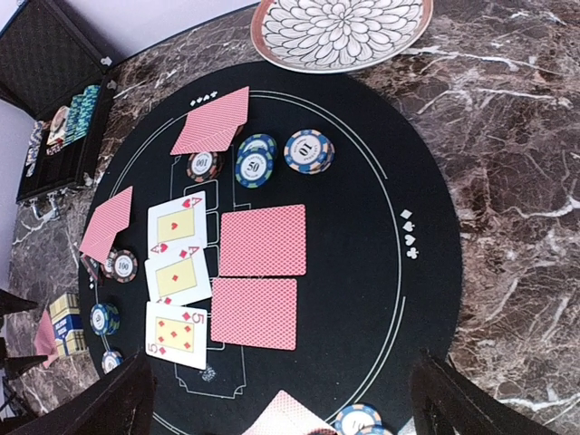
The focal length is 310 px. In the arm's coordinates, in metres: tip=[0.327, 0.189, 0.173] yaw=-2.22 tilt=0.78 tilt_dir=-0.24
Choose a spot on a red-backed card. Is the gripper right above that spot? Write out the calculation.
Red-backed card: at (252, 310)
Going straight down, the gripper lands at: (356, 328)
Gap right in the picture: about -0.095 m
Gap up in the picture: about 0.016 m
Picture right, in the arm's axes = (cos(yaw), sin(yaw)) = (cos(-2.22), sin(-2.22)) = (-0.605, -0.797)
Picture up, in the arm's axes = (-sin(yaw), cos(yaw)) = (0.797, -0.605)
Move = gap right * picture right + gap up * picture up = -0.095 * (-0.605, -0.797) + 0.016 * (0.797, -0.605) = (0.070, 0.066) m
New position = tip + move = (0.327, 0.189) + (0.070, 0.066) = (0.397, 0.255) m
Distance to move = sqrt(0.070^2 + 0.066^2) = 0.096 m
Lined up (within 0.02 m)? 0.096 >= 0.02, so no
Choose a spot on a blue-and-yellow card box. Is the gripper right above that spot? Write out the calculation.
Blue-and-yellow card box: at (65, 313)
Going straight down, the gripper lands at: (356, 328)
Gap right in the picture: about -0.404 m
Gap up in the picture: about -0.013 m, ignoring height (the point only appears above the landing spot because of the viewpoint)
Picture right, in the arm's axes = (cos(yaw), sin(yaw)) = (cos(-2.22), sin(-2.22)) = (-0.605, -0.797)
Picture up, in the arm's axes = (-sin(yaw), cos(yaw)) = (0.797, -0.605)
Move = gap right * picture right + gap up * picture up = -0.404 * (-0.605, -0.797) + (-0.013) * (0.797, -0.605) = (0.234, 0.330) m
New position = tip + move = (0.327, 0.189) + (0.234, 0.330) = (0.561, 0.519) m
Distance to move = sqrt(0.234^2 + 0.330^2) = 0.405 m
Lined up (within 0.02 m)? 0.405 >= 0.02, so no
